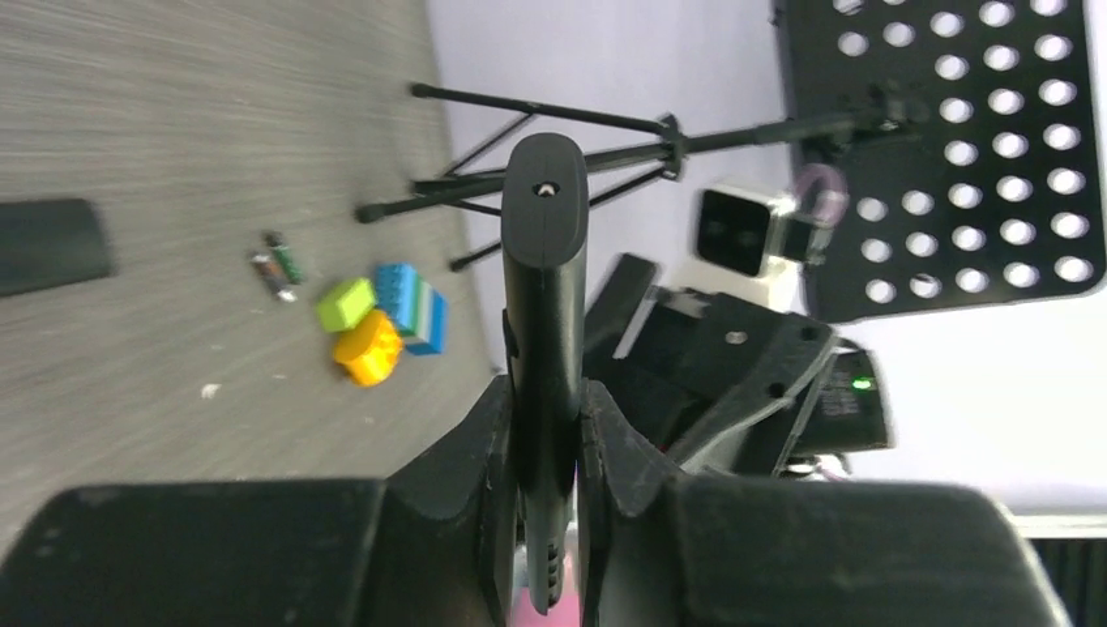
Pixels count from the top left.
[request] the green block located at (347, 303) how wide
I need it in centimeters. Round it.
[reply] 3 centimeters
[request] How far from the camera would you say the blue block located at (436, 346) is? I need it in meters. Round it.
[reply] 0.60 meters
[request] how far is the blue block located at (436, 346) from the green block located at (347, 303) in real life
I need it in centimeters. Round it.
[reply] 16 centimeters
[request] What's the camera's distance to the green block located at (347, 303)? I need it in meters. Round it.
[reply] 0.46 meters
